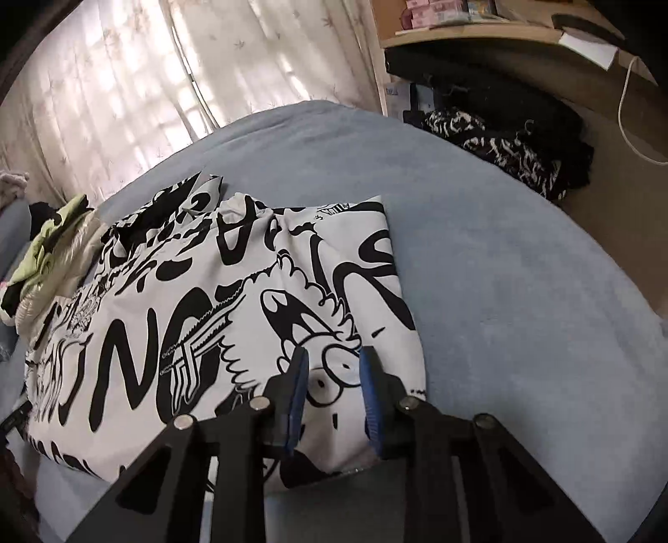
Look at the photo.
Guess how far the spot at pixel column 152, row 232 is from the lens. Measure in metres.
Roughly 0.290 m from the viewpoint.
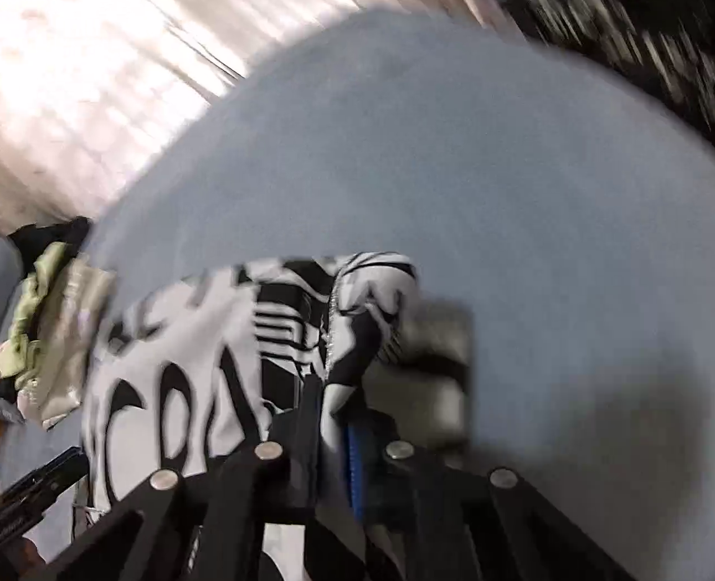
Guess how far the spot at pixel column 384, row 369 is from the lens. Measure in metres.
Roughly 0.157 m from the viewpoint.
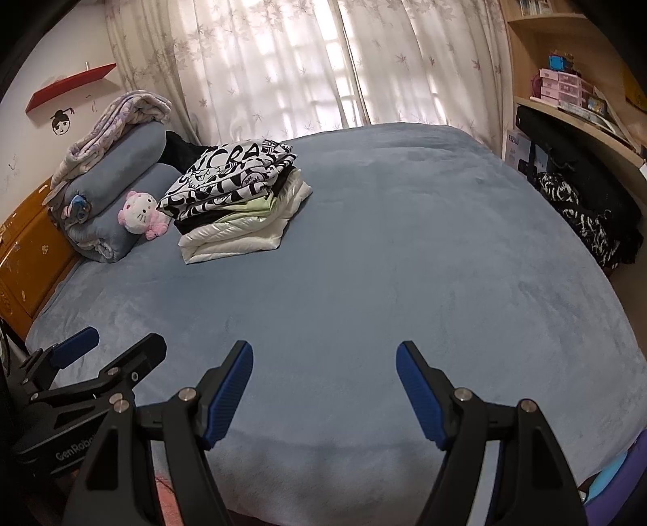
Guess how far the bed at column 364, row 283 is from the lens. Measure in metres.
Roughly 0.404 m from the viewpoint.
